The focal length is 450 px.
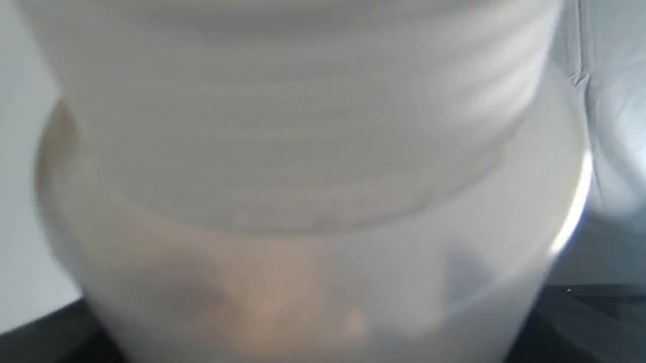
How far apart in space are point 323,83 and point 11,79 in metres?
0.189

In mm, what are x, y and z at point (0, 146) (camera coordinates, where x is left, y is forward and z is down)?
(188, 264, -15)

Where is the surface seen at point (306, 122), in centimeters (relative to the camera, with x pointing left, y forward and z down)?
(1.0, 26.2, -2.8)

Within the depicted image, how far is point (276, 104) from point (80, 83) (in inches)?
4.91

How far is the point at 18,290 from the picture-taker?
0.866 ft

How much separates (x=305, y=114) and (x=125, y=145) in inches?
4.36

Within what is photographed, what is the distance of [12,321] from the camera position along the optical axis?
0.258 m

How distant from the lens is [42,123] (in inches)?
11.39

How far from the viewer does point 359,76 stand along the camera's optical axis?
26.9cm

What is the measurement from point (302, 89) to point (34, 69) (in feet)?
0.573

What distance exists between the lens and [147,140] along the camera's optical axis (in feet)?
0.882

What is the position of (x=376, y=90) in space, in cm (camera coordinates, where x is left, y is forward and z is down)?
(-3.2, 27.3, -4.9)

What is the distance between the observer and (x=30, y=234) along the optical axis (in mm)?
274

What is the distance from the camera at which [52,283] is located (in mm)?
283

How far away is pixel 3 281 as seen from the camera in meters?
0.256

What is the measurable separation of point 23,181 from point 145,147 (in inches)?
3.09

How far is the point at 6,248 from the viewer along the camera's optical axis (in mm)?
260
